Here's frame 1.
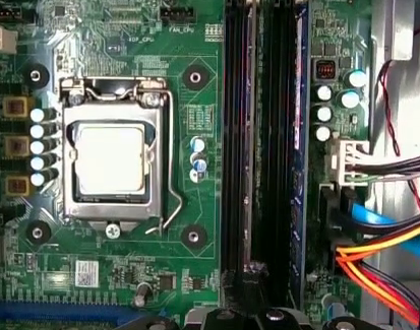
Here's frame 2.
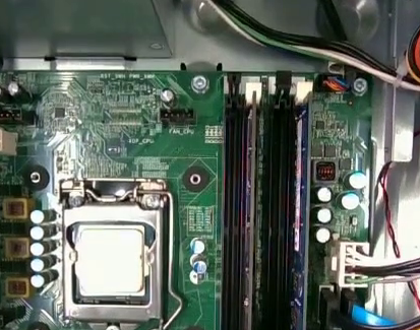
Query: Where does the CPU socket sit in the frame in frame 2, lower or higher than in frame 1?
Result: lower
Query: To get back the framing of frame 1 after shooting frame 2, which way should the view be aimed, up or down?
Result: down
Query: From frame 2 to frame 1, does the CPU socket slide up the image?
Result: yes
